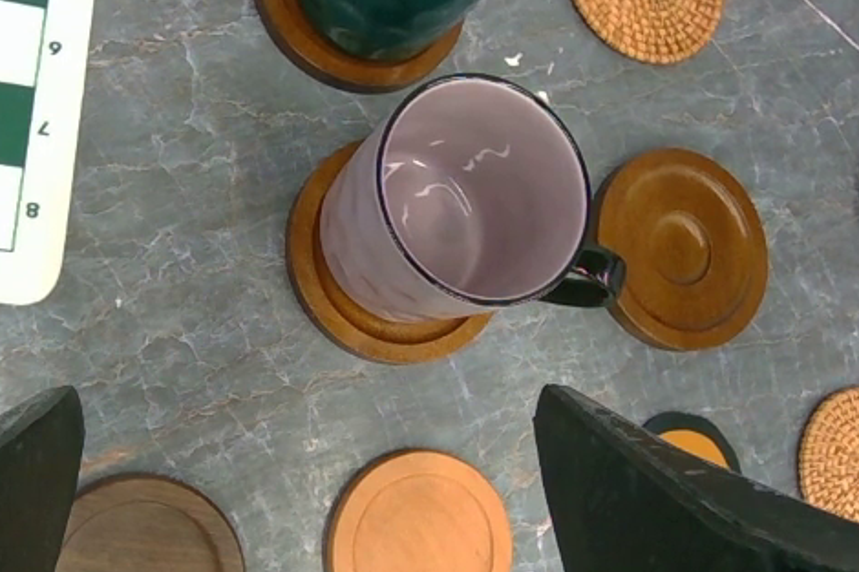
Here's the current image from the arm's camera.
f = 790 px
Along the gripper's pointing direction, how far is the fingertip plane from the dark brown coaster near [360, 75] in millimeters? Roughly is fine.
=> 245
Estimate the distance from the camera to the orange coaster near [421, 523]. (in millimeters) Roughly is fine.
=> 361
Say whether the orange coaster near [421, 523] is left of the gripper.
=> nope
Is the dark brown coaster near [360, 75] left or right of the gripper, and by how much in millimeters? Roughly is fine.
=> right: 24
